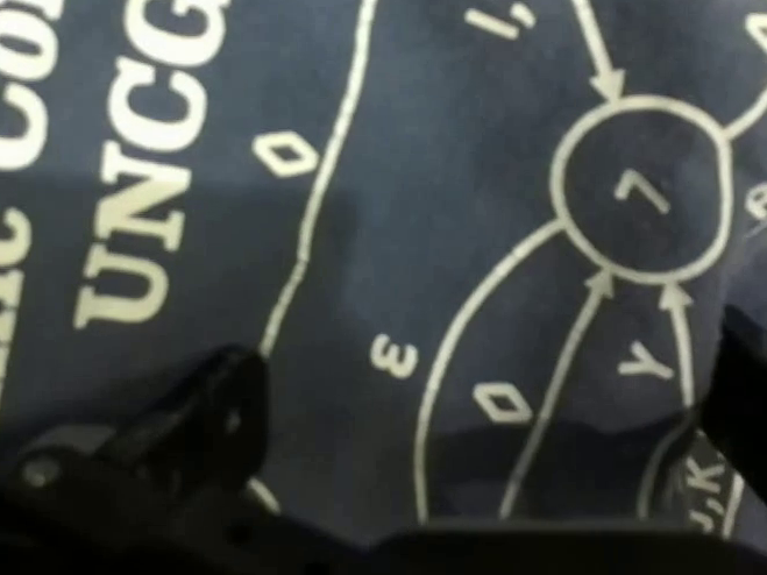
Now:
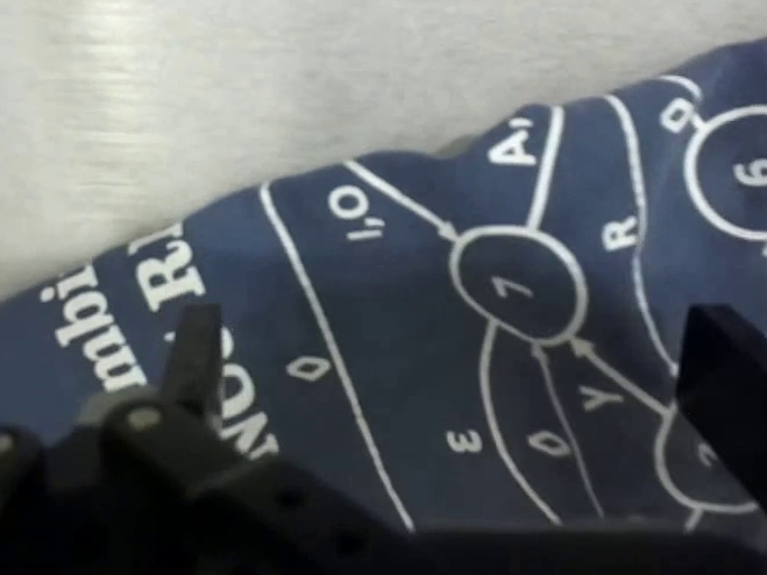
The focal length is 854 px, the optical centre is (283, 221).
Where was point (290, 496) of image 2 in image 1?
on the gripper
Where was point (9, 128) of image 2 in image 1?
out of view
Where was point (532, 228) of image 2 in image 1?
moved
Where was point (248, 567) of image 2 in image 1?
on the gripper
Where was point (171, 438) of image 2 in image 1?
on the gripper
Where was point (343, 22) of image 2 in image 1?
out of view
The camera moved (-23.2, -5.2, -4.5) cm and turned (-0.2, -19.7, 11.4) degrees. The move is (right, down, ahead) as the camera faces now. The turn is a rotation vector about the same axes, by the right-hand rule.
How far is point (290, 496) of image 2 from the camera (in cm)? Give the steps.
In image 1: it moves with the camera, so can't triangulate
Estimated depth: about 9.1 cm
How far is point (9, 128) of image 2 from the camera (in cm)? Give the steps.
In image 1: out of view, so can't triangulate
Estimated depth: about 20.2 cm
